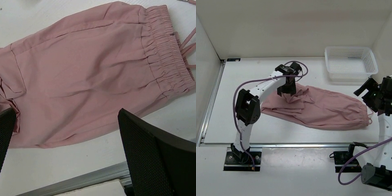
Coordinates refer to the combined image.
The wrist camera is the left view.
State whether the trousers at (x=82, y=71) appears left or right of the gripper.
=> Looks like right.
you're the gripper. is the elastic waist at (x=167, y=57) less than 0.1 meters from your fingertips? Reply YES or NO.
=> NO.
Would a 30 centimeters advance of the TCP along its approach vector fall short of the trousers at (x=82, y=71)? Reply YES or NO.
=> NO.
